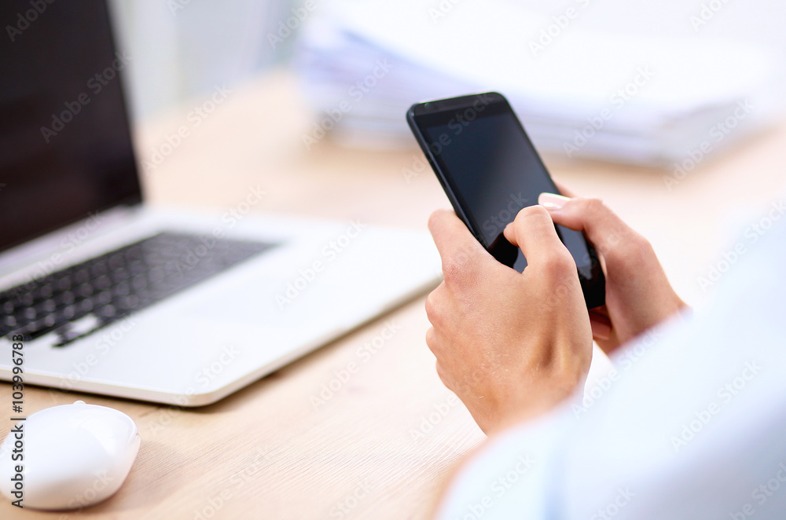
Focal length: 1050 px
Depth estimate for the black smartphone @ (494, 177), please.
It's about 49.8 centimeters away.
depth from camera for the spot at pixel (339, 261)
Close to 58.8 centimeters.
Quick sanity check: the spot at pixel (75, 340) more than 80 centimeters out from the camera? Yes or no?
No
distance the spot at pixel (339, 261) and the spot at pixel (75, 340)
Close to 15.7 centimeters.
